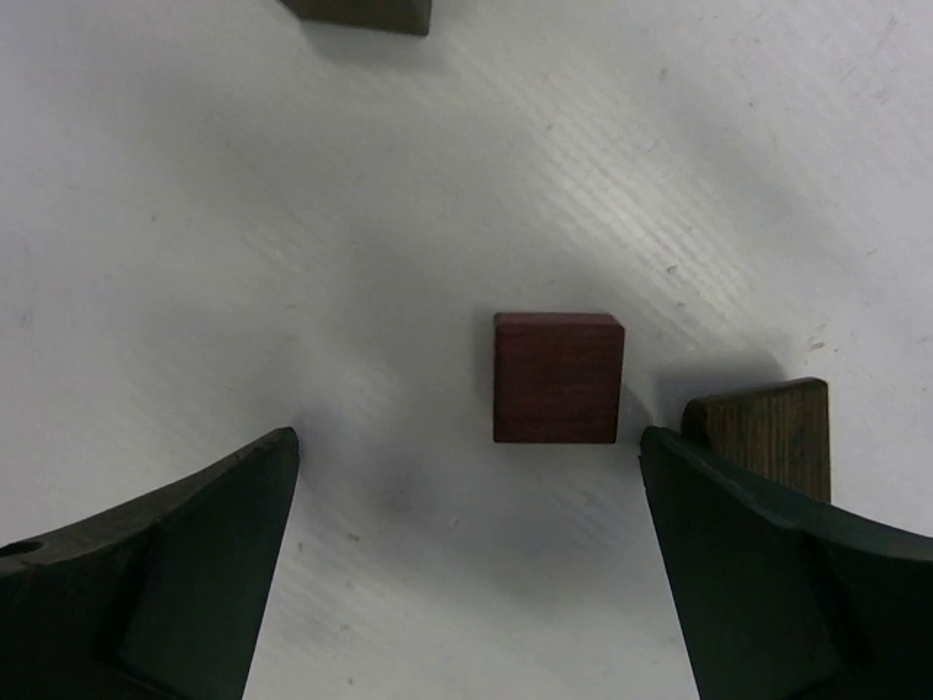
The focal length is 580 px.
[request] Which direction, right or left, would the dark block located at (768, 430) need to go to end up on the other side of the dark reddish-brown cube located at (559, 360) as seen by the camera?
[reply] Left.
[request] If a vertical crop line were drawn between the dark block located at (768, 430) and the dark reddish-brown cube located at (559, 360), which side, left or right, should you keep to retain the dark reddish-brown cube located at (559, 360)?
[reply] Left.
